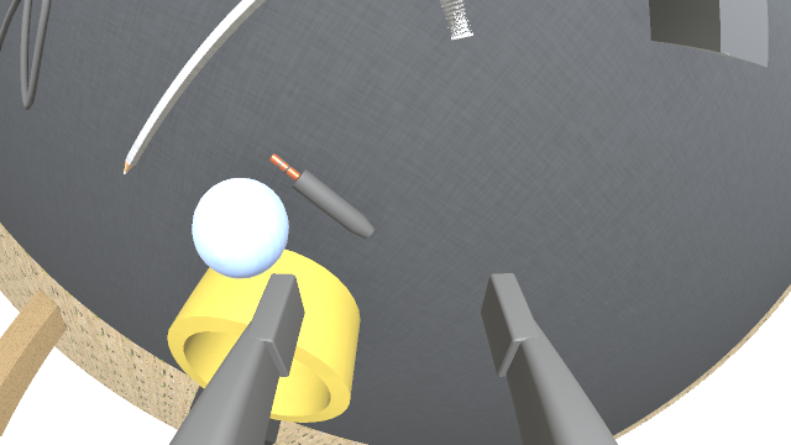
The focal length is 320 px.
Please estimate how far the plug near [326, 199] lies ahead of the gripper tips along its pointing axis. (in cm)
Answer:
Approx. 3.9 centimetres.
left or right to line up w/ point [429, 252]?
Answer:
Right.
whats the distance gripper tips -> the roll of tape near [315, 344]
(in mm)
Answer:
Approx. 45 millimetres.
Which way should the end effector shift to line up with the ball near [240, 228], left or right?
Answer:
Left.
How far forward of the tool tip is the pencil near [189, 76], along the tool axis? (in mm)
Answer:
Approx. 43 millimetres.
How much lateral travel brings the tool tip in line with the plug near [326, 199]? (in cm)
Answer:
2.6 centimetres left.
